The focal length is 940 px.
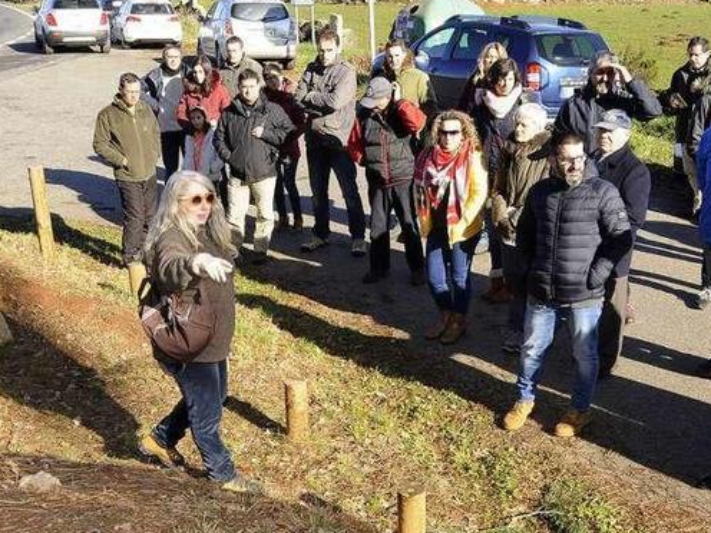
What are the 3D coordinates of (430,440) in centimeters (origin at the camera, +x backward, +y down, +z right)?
(-568, 105, 45)

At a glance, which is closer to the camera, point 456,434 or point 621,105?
point 456,434

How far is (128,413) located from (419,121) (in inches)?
127

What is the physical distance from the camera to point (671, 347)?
6.83 m

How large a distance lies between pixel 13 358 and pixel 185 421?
2.50 m

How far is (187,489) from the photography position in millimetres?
4177

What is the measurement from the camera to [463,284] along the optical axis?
22.8 feet

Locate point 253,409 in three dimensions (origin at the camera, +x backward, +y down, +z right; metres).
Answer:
(-6.18, 0.94, -0.68)

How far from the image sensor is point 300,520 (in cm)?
421

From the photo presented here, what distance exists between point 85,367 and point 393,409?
7.50ft

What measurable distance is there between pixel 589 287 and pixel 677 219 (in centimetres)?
530

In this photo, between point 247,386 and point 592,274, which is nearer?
point 592,274

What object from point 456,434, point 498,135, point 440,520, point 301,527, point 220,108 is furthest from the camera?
point 220,108

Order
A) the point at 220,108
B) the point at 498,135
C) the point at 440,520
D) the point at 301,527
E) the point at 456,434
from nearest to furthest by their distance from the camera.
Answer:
the point at 301,527 < the point at 440,520 < the point at 456,434 < the point at 498,135 < the point at 220,108

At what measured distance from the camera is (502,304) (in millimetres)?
7782

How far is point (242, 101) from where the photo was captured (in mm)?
8149

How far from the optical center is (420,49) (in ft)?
52.1

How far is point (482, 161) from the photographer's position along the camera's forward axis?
670 cm

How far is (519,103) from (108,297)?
3702mm

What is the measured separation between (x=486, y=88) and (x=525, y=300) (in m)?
2.17

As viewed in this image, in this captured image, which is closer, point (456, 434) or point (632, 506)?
point (632, 506)

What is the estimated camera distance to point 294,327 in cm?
749

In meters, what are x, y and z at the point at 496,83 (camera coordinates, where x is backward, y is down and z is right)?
(-7.11, -1.36, 1.05)
